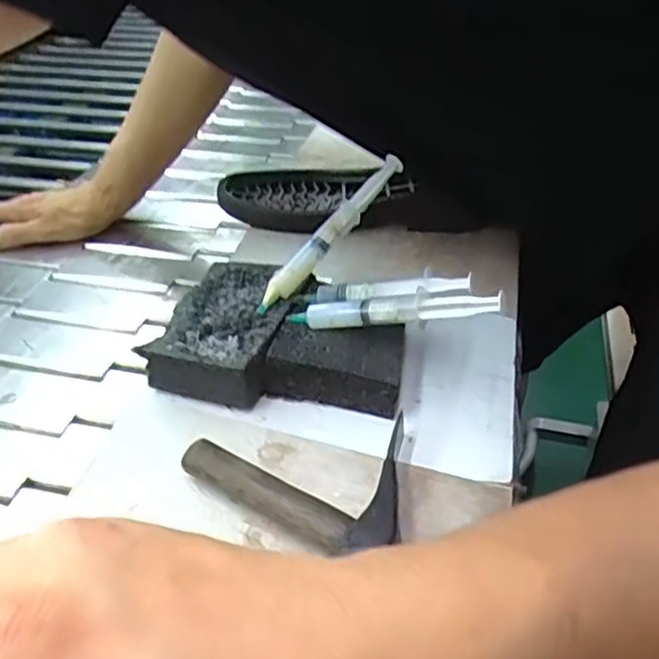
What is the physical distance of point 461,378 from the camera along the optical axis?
0.476 m

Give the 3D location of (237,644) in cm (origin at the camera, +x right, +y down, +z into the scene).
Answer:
(-1.9, 6.4, 14.0)

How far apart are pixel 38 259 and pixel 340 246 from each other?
0.339m

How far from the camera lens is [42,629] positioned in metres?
0.130

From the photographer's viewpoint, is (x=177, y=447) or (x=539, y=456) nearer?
(x=177, y=447)

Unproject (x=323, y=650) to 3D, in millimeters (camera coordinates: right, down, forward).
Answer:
(-1, 69, 147)

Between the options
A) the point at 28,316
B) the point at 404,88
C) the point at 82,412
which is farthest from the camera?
the point at 28,316

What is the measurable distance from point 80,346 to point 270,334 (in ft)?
0.738

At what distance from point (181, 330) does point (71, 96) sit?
0.877m

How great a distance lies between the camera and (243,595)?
15.4cm

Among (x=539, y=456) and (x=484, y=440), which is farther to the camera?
(x=539, y=456)

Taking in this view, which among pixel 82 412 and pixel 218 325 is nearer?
pixel 218 325

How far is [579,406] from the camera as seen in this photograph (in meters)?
1.413

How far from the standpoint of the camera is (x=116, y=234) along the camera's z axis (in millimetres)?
778

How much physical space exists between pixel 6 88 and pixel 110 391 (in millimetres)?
915

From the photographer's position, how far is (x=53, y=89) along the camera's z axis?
119.4cm

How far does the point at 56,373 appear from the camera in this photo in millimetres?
572

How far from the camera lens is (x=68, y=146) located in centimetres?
96.5

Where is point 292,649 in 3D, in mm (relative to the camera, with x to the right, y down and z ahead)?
(-8, 67, 144)

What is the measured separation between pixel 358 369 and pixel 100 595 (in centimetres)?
30.4

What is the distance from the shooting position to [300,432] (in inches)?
17.13

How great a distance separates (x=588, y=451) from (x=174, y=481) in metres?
1.045

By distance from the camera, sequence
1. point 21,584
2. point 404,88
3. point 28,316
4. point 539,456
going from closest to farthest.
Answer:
point 21,584 < point 404,88 < point 28,316 < point 539,456
